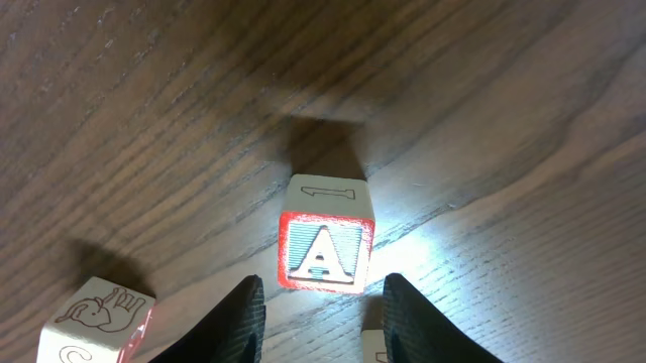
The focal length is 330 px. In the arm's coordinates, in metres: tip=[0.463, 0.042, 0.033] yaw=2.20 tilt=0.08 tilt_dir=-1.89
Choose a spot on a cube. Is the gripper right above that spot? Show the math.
Cube: pixel (326, 227)
Spot straight below the gripper: (321, 271)
Error right in the image ≈ 0.002 m
Error up in the image ≈ 0.016 m
Image right, in the arm's axes = (cos(yaw), sin(yaw)) = (cos(2.20), sin(2.20)) = (-0.589, 0.808)
Image up, in the arm's axes = (-sin(yaw), cos(yaw)) = (-0.808, -0.589)
Move = error right × image right + error up × image up = 0.002 × (-0.589, 0.808) + 0.016 × (-0.808, -0.589) = (-0.014, -0.008) m
Goal = tip + move = (0.463, 0.042) + (-0.014, -0.008) = (0.449, 0.034) m
Distance to move = √((-0.014)² + (-0.008)²) = 0.016 m
Lined up (within 0.02 m)? 0.016 < 0.02, so yes
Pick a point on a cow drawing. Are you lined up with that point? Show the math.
Cow drawing: pixel (106, 314)
Spot straight below the gripper: (321, 271)
Error right in the image ≈ -0.091 m
Error up in the image ≈ -0.037 m
Image right, in the arm's axes = (cos(yaw), sin(yaw)) = (cos(2.20), sin(2.20)) = (-0.589, 0.808)
Image up, in the arm's axes = (-sin(yaw), cos(yaw)) = (-0.808, -0.589)
Move = error right × image right + error up × image up = -0.091 × (-0.589, 0.808) + (-0.037) × (-0.808, -0.589) = (0.083, -0.052) m
Goal = tip + move = (0.463, 0.042) + (0.083, -0.052) = (0.546, -0.010) m
Distance to move = √(0.083² + (-0.052)²) = 0.098 m
Lined up (within 0.02 m)? 0.098 ≥ 0.02, so no
